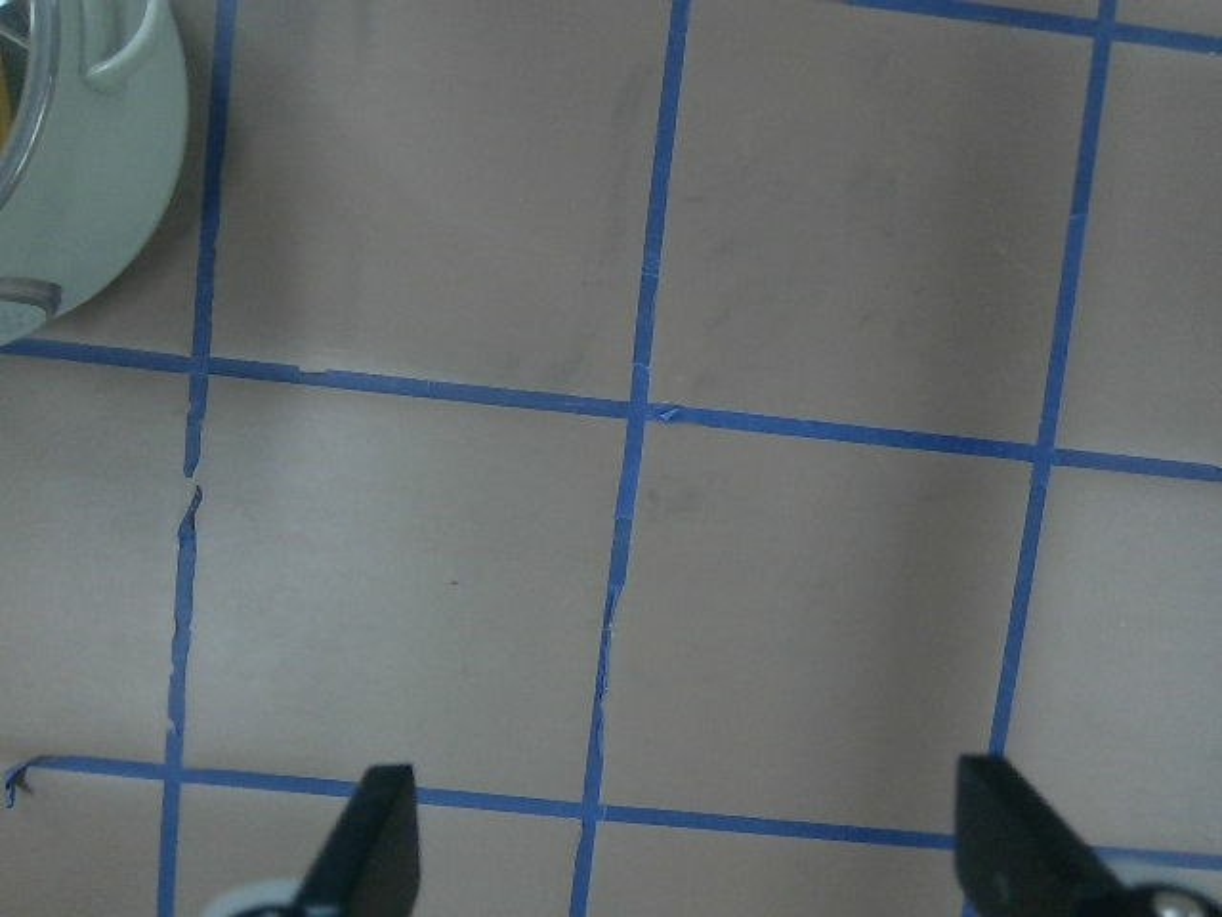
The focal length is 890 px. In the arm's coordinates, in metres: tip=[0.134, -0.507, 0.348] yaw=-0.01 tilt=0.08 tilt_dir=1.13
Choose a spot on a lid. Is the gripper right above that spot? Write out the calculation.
Lid: pixel (35, 65)
Spot straight below the gripper: (622, 542)
Gap right in the image: about -0.227 m
Gap up in the image: about 0.212 m
Image right, in the arm's axes = (cos(yaw), sin(yaw)) = (cos(-0.01), sin(-0.01)) = (1.000, -0.010)
Image up, in the arm's axes = (-sin(yaw), cos(yaw)) = (0.010, 1.000)
Move = gap right * image right + gap up * image up = -0.227 * (1.000, -0.010) + 0.212 * (0.010, 1.000) = (-0.225, 0.214) m
Target = tip + move = (0.134, -0.507) + (-0.225, 0.214) = (-0.091, -0.293) m
Length of the move = sqrt((-0.225)^2 + 0.214^2) = 0.311 m
Lined up (within 0.02 m)? 0.311 >= 0.02, so no
